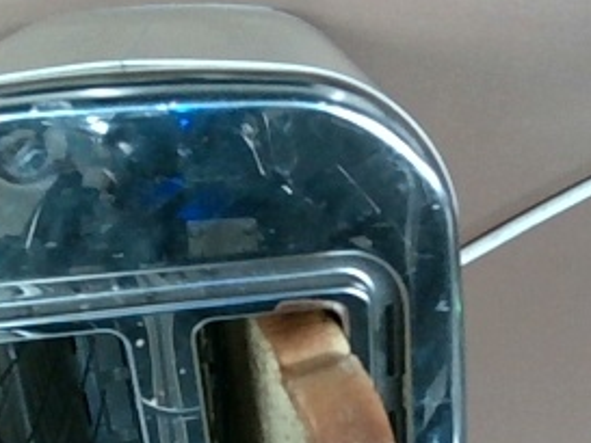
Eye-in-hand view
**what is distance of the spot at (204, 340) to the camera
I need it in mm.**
~210 millimetres

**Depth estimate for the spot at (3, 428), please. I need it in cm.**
~21.7 centimetres

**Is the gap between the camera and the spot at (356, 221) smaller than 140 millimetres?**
No

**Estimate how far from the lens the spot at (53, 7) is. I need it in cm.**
~35.3 centimetres

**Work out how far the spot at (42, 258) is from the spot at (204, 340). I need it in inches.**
~1.7 inches

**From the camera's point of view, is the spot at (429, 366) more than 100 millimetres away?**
Yes

